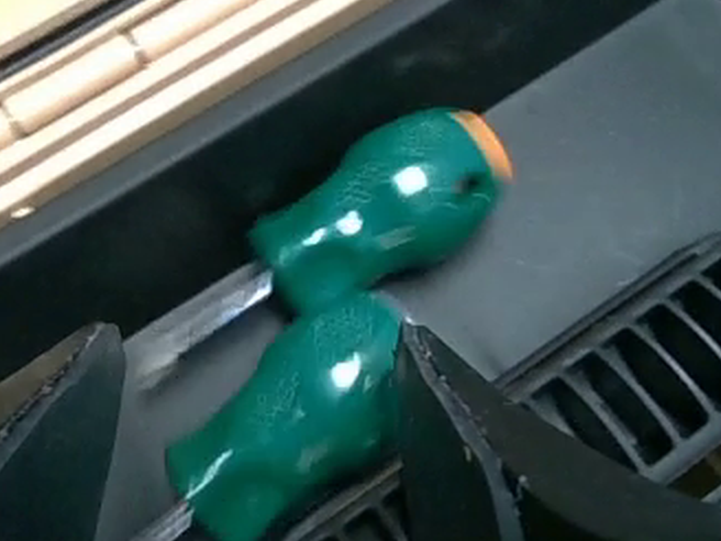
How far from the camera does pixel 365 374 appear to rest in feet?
0.599

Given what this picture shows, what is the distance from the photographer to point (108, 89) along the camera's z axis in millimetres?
187

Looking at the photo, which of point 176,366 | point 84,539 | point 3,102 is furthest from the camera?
point 176,366

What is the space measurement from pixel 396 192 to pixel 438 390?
0.086 metres

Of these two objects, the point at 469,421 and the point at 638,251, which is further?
the point at 638,251

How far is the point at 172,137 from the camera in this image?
18.2cm

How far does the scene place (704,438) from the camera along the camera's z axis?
15.0 centimetres

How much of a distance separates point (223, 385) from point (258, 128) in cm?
6.3

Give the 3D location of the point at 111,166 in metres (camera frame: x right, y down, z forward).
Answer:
(-0.055, -0.023, 0.184)

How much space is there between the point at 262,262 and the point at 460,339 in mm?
51

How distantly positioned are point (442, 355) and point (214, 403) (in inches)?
3.54

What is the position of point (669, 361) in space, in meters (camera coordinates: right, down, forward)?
(0.053, 0.016, 0.154)

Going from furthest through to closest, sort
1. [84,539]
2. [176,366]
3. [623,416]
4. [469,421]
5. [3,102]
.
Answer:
1. [176,366]
2. [3,102]
3. [623,416]
4. [84,539]
5. [469,421]

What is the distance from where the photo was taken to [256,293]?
21.4 cm

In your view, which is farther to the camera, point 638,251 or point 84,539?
point 638,251

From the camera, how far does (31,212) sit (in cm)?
17.7

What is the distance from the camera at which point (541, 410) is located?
15.6 cm

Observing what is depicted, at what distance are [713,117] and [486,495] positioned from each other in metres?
0.178

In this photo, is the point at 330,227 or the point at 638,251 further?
the point at 638,251

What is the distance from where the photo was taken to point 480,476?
9.0 centimetres

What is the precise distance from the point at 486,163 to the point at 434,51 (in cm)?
3.0

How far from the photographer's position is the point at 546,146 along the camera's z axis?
0.231m

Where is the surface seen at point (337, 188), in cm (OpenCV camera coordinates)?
(-0.6, -1.9, 19.8)
